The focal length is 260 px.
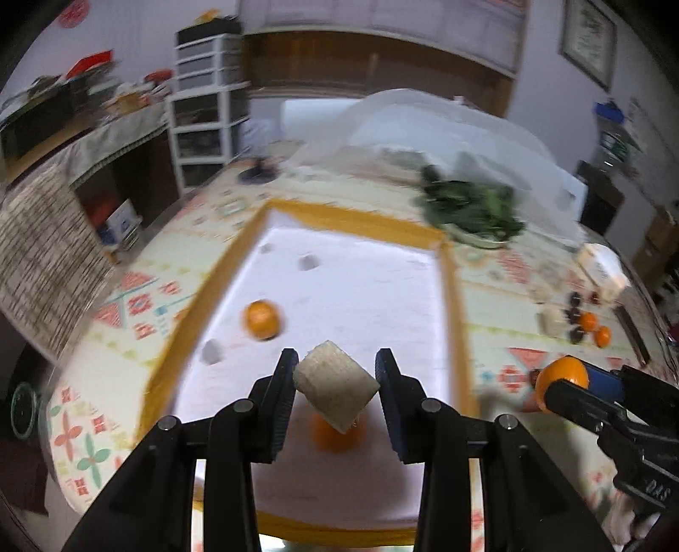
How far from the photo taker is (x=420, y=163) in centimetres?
53.5

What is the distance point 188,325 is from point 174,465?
162 millimetres

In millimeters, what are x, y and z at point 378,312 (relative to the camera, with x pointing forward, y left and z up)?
(258, -41, -24)

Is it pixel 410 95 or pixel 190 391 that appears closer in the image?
pixel 190 391

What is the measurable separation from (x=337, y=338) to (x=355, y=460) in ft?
0.359

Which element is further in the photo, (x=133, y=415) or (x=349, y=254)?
(x=349, y=254)

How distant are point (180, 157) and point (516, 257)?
1.632 meters

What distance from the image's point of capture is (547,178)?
16.33 inches

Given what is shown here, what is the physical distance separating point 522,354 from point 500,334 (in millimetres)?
37

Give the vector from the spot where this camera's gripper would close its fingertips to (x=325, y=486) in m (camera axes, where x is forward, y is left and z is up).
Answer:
(0.014, 0.008, -0.105)

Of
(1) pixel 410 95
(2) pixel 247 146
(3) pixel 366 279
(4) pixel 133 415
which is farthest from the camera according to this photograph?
(1) pixel 410 95

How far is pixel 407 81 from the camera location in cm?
108.9

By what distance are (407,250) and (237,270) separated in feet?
0.686

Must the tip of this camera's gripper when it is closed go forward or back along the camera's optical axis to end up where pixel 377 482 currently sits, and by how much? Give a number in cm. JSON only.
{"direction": "forward", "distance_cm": 1.9}

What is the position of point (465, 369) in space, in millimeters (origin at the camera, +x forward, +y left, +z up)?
(187, -104, -66)

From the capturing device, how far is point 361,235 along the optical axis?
327mm

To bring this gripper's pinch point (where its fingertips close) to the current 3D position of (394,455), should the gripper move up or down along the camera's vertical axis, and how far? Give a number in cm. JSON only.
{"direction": "down", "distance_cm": 9.2}

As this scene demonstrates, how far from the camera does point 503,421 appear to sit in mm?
63

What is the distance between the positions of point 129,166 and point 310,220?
4.908 feet

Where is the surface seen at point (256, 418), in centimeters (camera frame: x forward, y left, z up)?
(7.5, 2.6, -4.2)

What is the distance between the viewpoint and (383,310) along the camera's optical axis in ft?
0.855

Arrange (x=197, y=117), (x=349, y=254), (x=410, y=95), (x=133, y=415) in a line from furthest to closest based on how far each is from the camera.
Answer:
(x=197, y=117)
(x=410, y=95)
(x=349, y=254)
(x=133, y=415)

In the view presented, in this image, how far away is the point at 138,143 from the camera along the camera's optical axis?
2.857ft

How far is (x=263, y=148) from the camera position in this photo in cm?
40.1

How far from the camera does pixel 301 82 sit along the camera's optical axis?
1.190 m

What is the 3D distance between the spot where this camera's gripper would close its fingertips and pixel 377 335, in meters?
0.116

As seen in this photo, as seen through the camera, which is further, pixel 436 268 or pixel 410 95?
pixel 410 95
